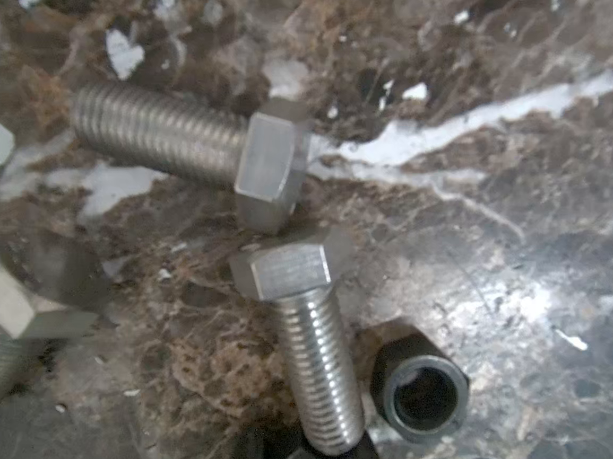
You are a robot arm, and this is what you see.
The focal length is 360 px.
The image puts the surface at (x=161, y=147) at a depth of 2.9 in.
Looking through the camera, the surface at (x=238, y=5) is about 3.5 in away.
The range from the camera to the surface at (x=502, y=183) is 3.6 in.
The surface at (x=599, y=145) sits 3.6 in from the camera.
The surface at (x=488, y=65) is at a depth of 3.5 in.
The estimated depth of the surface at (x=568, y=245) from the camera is 3.6 in.
